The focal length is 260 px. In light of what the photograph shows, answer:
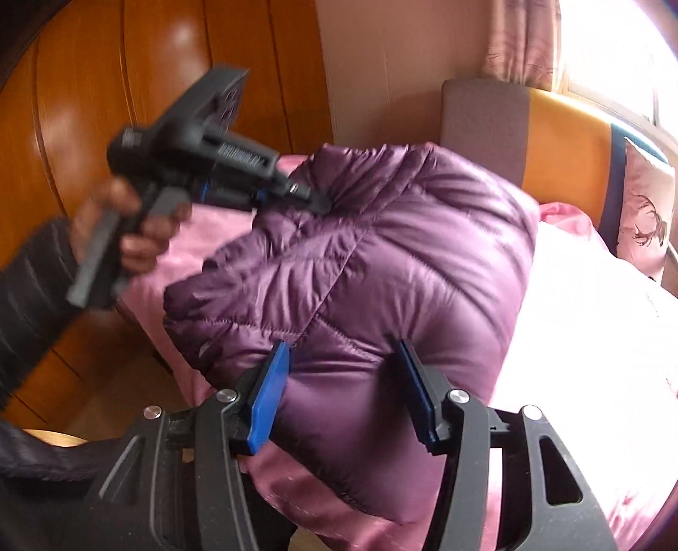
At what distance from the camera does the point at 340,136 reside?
1.55 m

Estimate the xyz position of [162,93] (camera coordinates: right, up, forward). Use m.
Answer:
(-0.715, 0.784, 0.665)

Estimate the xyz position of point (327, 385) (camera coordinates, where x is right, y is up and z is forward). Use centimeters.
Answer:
(-0.5, -4.6, 11.4)

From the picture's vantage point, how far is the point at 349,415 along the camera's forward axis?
0.10 meters

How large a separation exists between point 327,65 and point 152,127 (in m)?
1.68

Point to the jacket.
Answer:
(403, 263)

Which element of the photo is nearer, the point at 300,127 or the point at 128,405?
the point at 128,405

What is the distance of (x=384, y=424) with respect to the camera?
0.332 feet

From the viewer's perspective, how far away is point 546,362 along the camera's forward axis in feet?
0.64

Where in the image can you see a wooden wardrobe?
[85, 106]

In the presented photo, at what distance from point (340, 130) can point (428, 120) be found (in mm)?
624

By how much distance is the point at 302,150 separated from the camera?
1451 mm

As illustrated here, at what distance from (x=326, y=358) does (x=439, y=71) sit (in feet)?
4.82

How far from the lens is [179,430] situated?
64 mm

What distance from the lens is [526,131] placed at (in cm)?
68.7

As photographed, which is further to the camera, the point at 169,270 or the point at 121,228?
the point at 169,270

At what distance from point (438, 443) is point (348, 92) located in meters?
1.75

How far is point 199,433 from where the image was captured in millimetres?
59

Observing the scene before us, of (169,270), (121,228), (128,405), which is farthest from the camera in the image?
(128,405)
